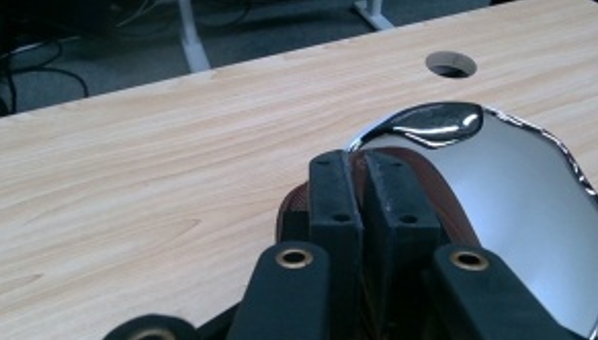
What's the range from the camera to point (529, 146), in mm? 205 mm from the camera.
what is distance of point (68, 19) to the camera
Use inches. Its depth is about 60.6 in.
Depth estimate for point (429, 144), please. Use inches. About 7.1 in.
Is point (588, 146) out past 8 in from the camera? Yes
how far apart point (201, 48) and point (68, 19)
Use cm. Looks like 45.3 cm.
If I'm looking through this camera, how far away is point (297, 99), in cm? Point (297, 99) sits about 39.4 cm away.
